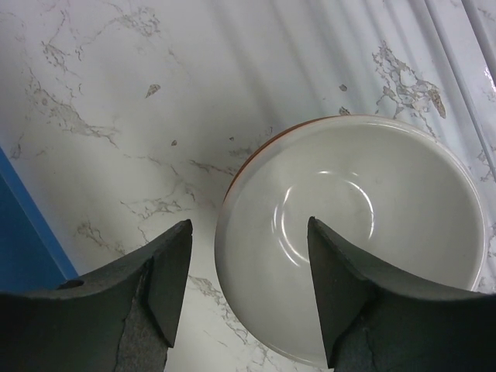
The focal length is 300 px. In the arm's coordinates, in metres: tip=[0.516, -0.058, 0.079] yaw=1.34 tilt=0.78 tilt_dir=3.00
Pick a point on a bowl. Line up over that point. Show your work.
Bowl: pixel (374, 177)
Spot straight below the gripper: (258, 204)
Error right in the picture ~ 0.068 m
Error up in the picture ~ 0.021 m
Picture right, in the arm's axes = (cos(yaw), sin(yaw)) = (cos(1.34), sin(1.34)) = (0.229, 0.973)
Picture up, in the arm's axes = (-sin(yaw), cos(yaw)) = (-0.973, 0.229)
Move = error right * picture right + error up * picture up = 0.068 * (0.229, 0.973) + 0.021 * (-0.973, 0.229) = (-0.005, 0.071) m
Goal = tip + move = (0.516, -0.058) + (-0.005, 0.071) = (0.511, 0.013) m
Length of the move = sqrt((-0.005)**2 + 0.071**2) = 0.071 m
Lined up before moving (within 0.02 m)? 0.071 >= 0.02, so no
